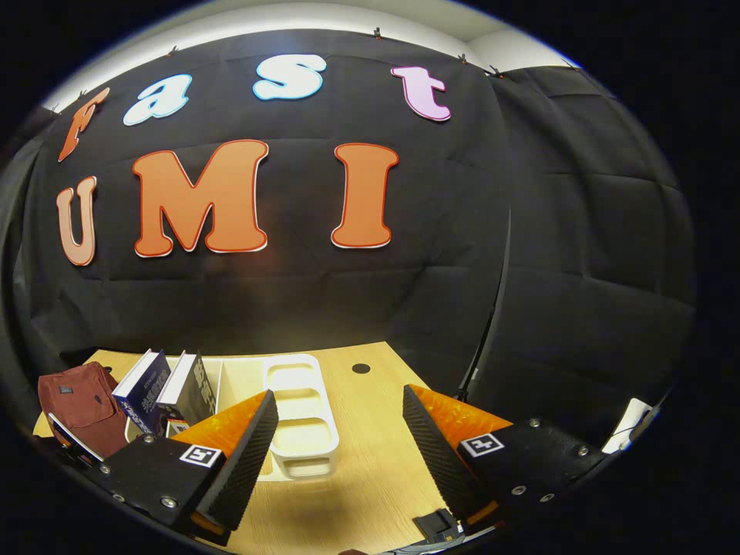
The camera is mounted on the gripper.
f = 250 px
<question>Find the depth of the spot at pixel (395, 229).
A) 1171 millimetres
B) 653 millimetres</question>
<answer>B</answer>
<question>How distant is the spot at pixel (247, 378) from the spot at pixel (303, 344)?
A) 313 millimetres
B) 179 millimetres</question>
<answer>A</answer>
<question>Find the distance between the spot at pixel (247, 378) and the camera.
A) 201 millimetres
B) 404 millimetres</question>
<answer>B</answer>
